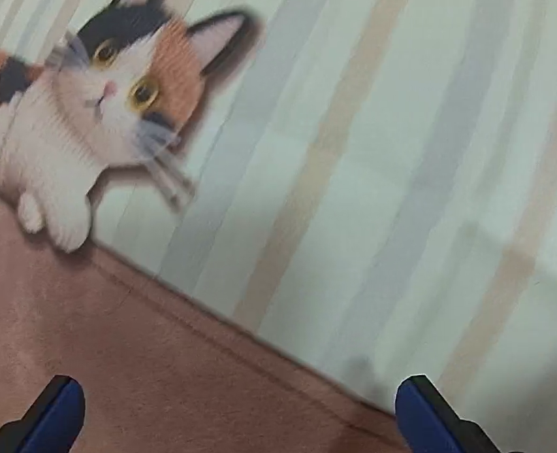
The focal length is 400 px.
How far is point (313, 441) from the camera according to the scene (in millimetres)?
146

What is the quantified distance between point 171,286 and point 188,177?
44 millimetres

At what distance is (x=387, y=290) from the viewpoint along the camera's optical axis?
14.1 centimetres

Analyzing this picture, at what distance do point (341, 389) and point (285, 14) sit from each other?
5.89 inches

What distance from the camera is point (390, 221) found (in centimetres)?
14.1

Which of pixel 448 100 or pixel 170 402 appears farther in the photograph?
pixel 170 402

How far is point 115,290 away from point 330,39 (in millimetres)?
137

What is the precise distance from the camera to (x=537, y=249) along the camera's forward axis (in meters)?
0.13

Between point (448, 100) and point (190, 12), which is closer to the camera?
point (448, 100)

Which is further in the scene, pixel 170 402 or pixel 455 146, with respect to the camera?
pixel 170 402

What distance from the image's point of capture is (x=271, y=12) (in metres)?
0.15

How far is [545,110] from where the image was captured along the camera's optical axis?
0.419 feet

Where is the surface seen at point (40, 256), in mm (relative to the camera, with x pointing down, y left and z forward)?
(13, 116, 172)

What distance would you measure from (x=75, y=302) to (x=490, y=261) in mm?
176

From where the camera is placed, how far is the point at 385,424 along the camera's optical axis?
0.461 ft

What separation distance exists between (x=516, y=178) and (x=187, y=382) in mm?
154

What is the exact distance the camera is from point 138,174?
0.16 metres

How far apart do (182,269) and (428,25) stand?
0.457 feet

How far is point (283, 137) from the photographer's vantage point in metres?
0.15

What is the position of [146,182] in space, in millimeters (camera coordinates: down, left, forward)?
(-19, 54, 160)

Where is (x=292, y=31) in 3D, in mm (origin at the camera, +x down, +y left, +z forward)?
(-78, -7, 148)
